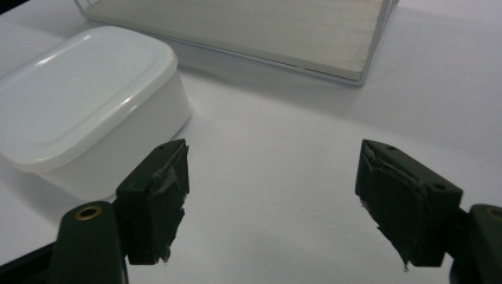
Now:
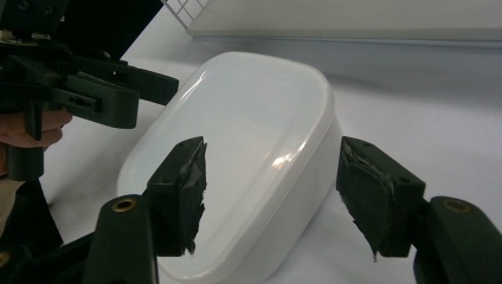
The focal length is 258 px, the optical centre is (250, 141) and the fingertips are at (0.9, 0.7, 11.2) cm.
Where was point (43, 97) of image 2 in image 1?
out of view
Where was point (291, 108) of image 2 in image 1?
[143, 66]
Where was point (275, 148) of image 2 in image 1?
[123, 89]
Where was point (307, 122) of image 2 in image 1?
[150, 75]
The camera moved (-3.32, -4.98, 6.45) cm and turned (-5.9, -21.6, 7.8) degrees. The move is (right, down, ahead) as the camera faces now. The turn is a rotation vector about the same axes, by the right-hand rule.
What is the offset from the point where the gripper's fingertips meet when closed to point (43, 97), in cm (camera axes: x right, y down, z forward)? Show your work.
Match in image 1: out of view, so can't triangulate
Depth ≈ 14.9 cm
Right of the camera ≈ -12.1 cm
Down from the camera ≈ -2.6 cm
From the fingertips = (right, down, depth) - fingertips = (-12.1, -2.6, 14.9) - (0.9, 0.7, 11.2) = (-13.0, -3.3, 3.7) cm
Is that point where the fingertips would close? no
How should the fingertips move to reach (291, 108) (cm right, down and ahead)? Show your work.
Match in image 1: (143, 66)
Lens distortion: small
With the camera's turn undone = (143, 66) rotated by (5.9, 21.6, -7.8) degrees = (234, 52)
Disparity in x = 234 - 291 = -57 px
Pixels from centre = 234 - 250 = -16 px
Depth = (focal length · move right - pixels from centre · move ahead) / disparity = (258 · (-3.32) - (-16) · 6.45) / (-57) = (-856.56 - (-103.2)) / (-57) = -753.36 / (-57) = 13.2 cm
Right of the camera = (x - centre x) · depth / focal length = (291 - 250) · 13.2 / 258 = 2.1 cm
Down from the camera = (y - centre y) · depth / focal length = (108 - 141) · 13.2 / 258 = -1.7 cm
From the fingertips = (right, down, depth) - fingertips = (2.1, -1.7, 13.2) - (0.9, 0.7, 11.2) = (1.2, -2.4, 2.0) cm
Is that point where the fingertips would close? no
